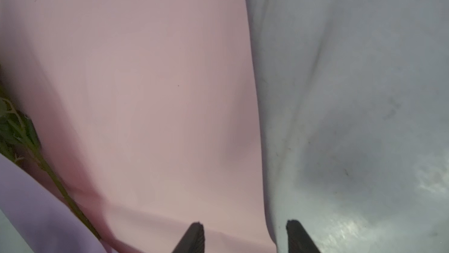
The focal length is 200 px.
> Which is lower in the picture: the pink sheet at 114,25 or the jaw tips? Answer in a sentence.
The jaw tips are lower in the picture.
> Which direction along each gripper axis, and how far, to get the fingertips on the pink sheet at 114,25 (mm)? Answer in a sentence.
The fingertips will meet the pink sheet at 114,25 after a gripper-frame move of 94 mm to the left, 76 mm up and 105 mm forward.
